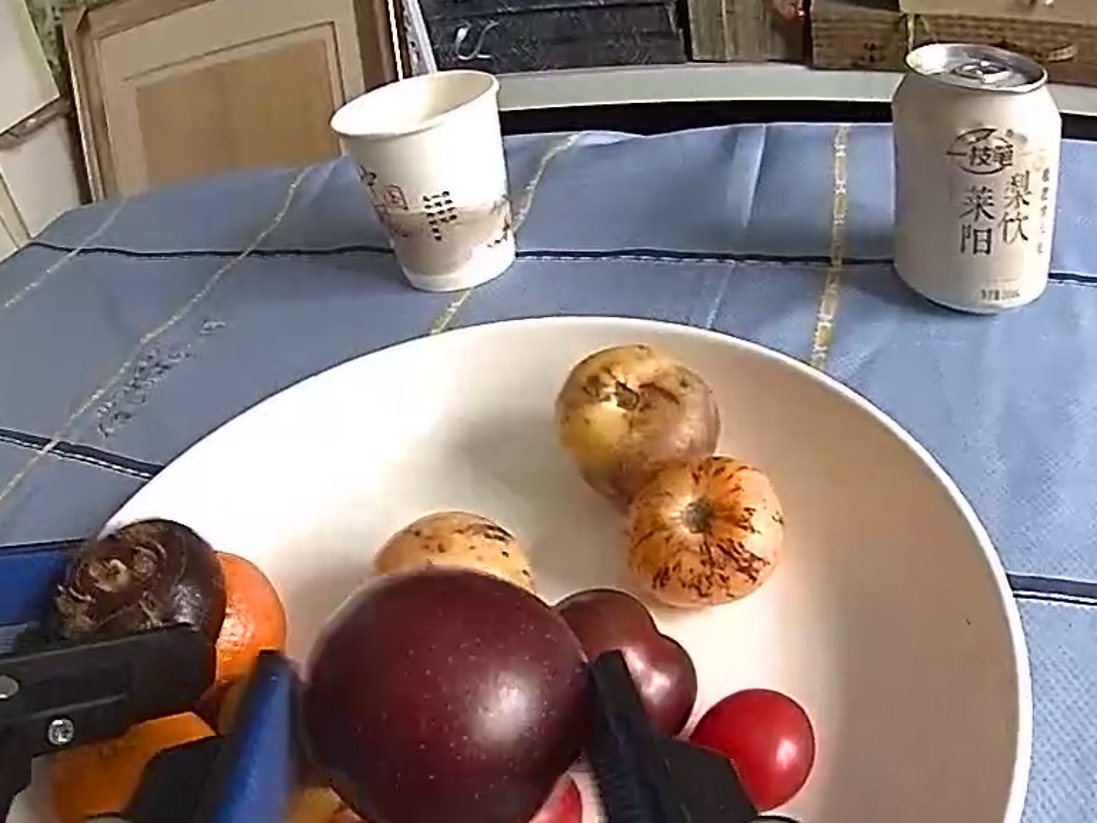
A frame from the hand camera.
Prompt: If the tan fruit near <706, 526> gets picked up only if it is not closer to the camera than the paper cup, does the tan fruit near <706, 526> get picked up?
Response: no

Prompt: If the picture were flipped upside down, would the tan fruit near <706, 526> be below the paper cup?
Response: no

Prompt: Suppose the left side of the image were blacked out. Would the part of the bowl near <887, 623> be hidden?
Response: no

Prompt: Tapping the tan fruit near <706, 526> on its left side as the camera sees it: will that move the tan fruit near <706, 526> away from the paper cup?
Response: yes

Prompt: In standard pixel coordinates, does the tan fruit near <706, 526> have a larger x-coordinate than the paper cup?
Response: yes

